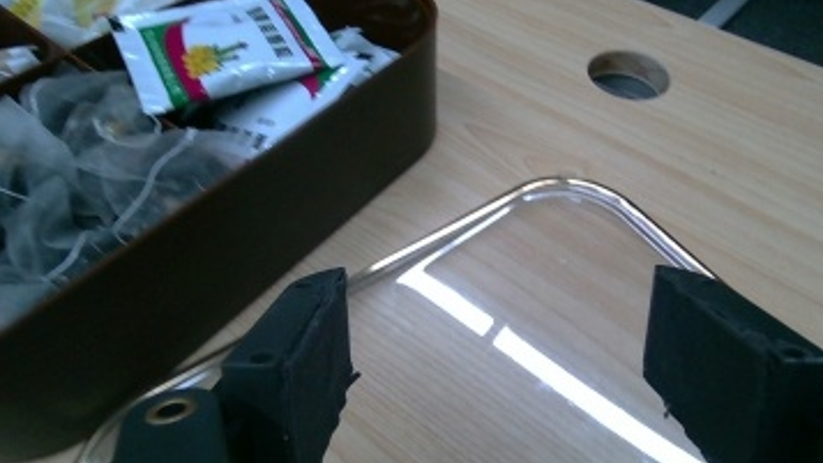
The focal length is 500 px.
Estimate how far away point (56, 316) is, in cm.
14.1
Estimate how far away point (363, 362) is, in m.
0.196
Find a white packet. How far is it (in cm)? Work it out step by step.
Pixel: (213, 49)
Endpoints: (126, 68), (317, 20)
Span in the image = √((317 - 126)² + (68 - 20)²) = 197 px
True span ≈ 8.2 cm
Distance = focal length · true span / span in the image = 500 · 8.2 / 197 = 20.8 cm
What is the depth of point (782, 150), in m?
0.271
